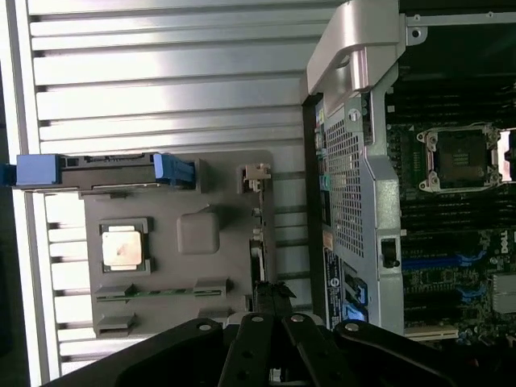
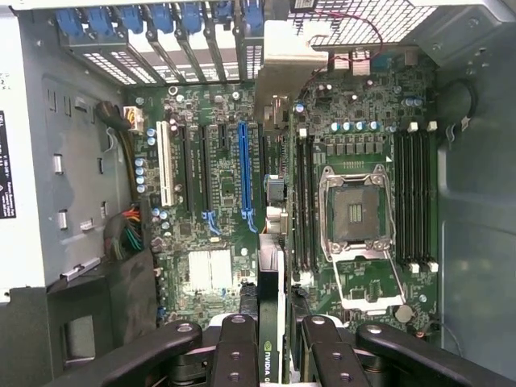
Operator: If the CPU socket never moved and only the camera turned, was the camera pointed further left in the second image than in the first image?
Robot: no
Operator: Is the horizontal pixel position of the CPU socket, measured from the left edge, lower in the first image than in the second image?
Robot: no
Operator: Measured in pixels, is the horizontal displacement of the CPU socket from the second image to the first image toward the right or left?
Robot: right
